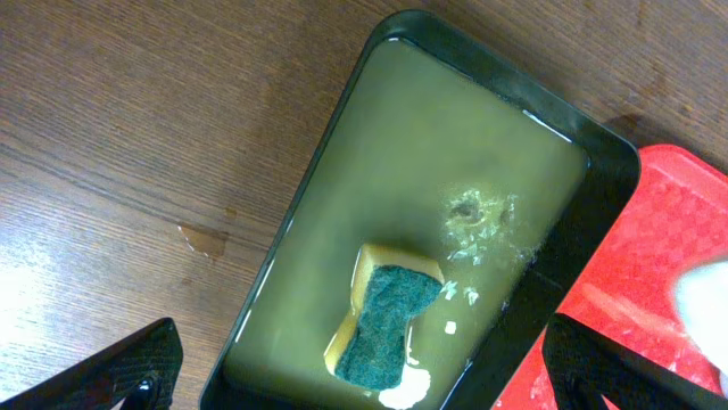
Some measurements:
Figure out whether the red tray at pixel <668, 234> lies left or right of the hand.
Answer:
right
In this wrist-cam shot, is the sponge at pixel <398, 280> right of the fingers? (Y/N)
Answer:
Y
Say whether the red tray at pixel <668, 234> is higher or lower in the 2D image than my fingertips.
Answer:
higher
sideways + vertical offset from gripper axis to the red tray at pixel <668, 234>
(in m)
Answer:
right: 0.242 meters / down: 0.076 meters
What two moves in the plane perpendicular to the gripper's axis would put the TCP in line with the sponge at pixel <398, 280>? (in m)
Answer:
right: 0.021 meters / down: 0.071 meters
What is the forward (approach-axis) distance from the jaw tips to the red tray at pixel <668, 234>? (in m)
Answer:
around 0.181 meters
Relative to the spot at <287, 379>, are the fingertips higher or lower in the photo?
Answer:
higher
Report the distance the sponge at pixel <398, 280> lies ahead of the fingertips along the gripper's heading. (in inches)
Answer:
around 4.6 inches
